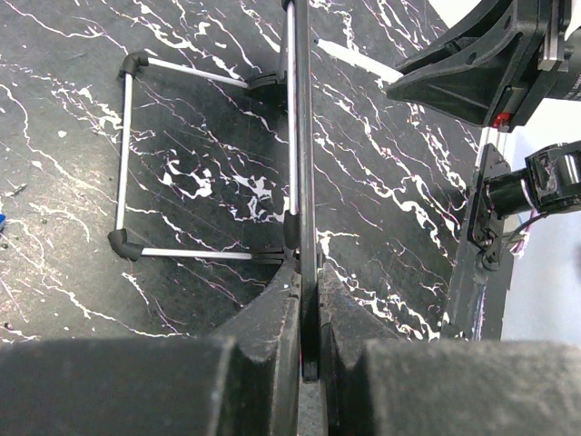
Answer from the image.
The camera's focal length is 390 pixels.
Between the spot at pixel (166, 392) and the spot at pixel (321, 74), the one that comes first in depth is the spot at pixel (166, 392).
The picture puts the spot at pixel (143, 197) at a depth of 29.3 cm.
From the viewpoint of this photo, the spot at pixel (299, 90) is 14.0 cm away.
Depth-wise, of the spot at pixel (243, 230) and the spot at pixel (529, 83), the nearer is the spot at pixel (529, 83).
The camera sees the spot at pixel (42, 83) at a depth of 27.4 cm.
The spot at pixel (42, 83) lies at a distance from the spot at pixel (243, 230) of about 17.4 cm.
The distance from the spot at pixel (321, 74) to the spot at pixel (529, 83) is 24.1 cm.
